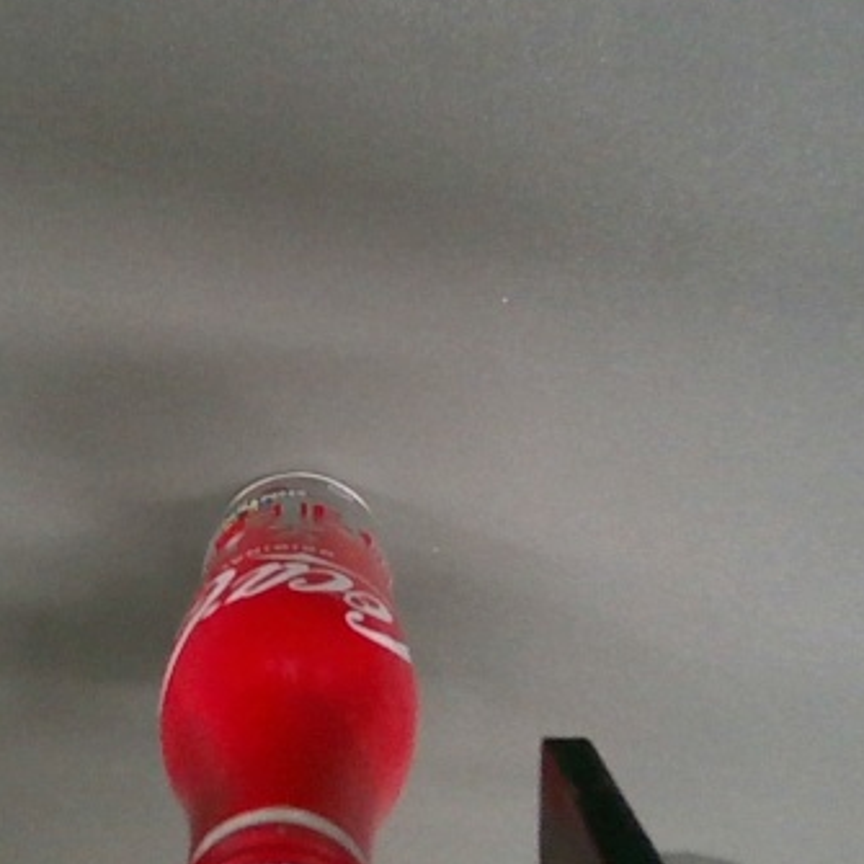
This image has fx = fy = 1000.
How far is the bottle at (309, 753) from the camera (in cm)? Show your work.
True span ~ 4.3 cm
Endpoints: (163, 753), (411, 753)
Span in the image = 411 - 163 = 248 px
Distance from the camera = focal length * true span / span in the image = 1000 * 4.3 / 248 = 17.3 cm
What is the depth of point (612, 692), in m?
0.30
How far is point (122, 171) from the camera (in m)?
0.28
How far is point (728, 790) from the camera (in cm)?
30.9
